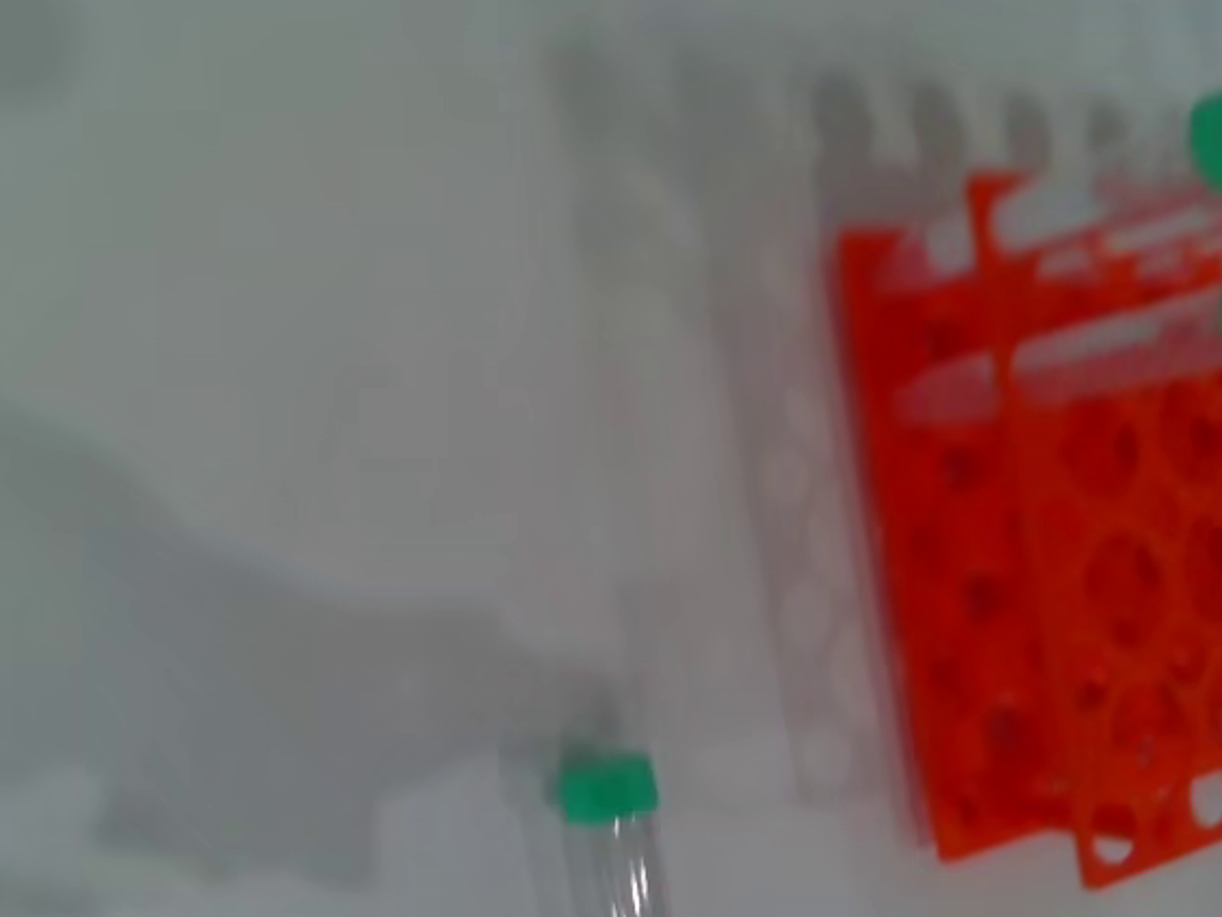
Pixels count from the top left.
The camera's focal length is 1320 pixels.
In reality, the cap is two centimetres wide.
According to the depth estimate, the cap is twenty-eight centimetres from the camera.
